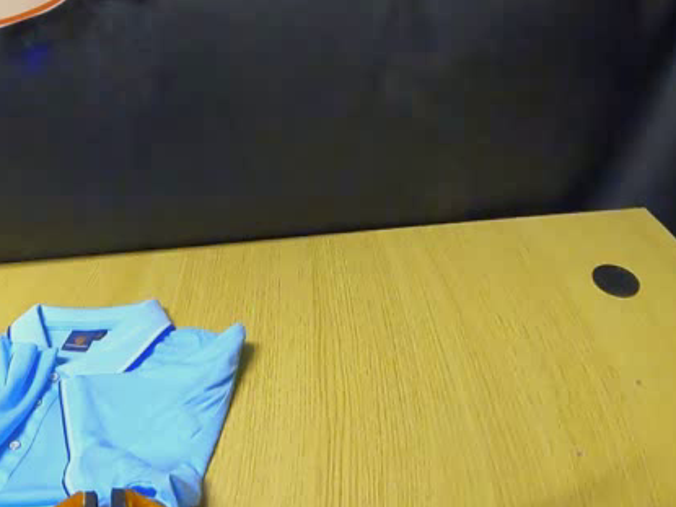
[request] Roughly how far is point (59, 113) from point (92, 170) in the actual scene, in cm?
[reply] 8.0 cm
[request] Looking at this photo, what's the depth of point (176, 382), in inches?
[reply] 15.3 in
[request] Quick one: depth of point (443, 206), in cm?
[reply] 59.8 cm
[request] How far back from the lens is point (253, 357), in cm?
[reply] 41.8 cm
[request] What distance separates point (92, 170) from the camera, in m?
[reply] 0.505 m
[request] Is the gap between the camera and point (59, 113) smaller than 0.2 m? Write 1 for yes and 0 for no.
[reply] 0
